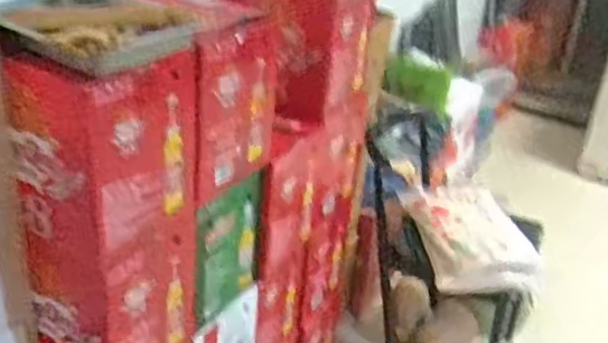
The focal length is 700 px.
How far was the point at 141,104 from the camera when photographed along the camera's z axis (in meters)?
0.915

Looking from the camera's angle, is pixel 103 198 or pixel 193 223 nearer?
pixel 103 198

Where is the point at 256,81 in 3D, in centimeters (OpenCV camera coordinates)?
(-7.5, -14.5, 112.0)

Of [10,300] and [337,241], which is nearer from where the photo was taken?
[10,300]

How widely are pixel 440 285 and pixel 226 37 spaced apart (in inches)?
35.70

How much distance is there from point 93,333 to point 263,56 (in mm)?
492

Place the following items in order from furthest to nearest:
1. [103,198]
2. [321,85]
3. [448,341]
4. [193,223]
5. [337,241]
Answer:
[448,341] > [337,241] > [321,85] > [193,223] > [103,198]

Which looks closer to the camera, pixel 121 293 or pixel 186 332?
pixel 121 293

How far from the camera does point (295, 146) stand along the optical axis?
1360mm

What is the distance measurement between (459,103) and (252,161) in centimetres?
123.9

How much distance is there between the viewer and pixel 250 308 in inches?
54.67

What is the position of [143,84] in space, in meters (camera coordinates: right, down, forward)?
(-0.209, -0.113, 0.911)

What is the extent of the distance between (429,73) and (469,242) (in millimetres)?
700

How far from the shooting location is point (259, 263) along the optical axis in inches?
53.43

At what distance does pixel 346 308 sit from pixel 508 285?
557mm

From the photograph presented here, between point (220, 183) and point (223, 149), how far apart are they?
6.0cm

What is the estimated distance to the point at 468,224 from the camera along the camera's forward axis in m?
1.732

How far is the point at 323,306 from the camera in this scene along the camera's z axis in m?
1.721

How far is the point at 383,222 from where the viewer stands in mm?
1768

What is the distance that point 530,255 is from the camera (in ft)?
5.509

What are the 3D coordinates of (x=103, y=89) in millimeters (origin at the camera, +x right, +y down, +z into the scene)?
(-243, -100, 845)

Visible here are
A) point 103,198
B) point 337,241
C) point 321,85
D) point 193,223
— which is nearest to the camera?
point 103,198

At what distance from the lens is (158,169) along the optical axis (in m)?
0.995
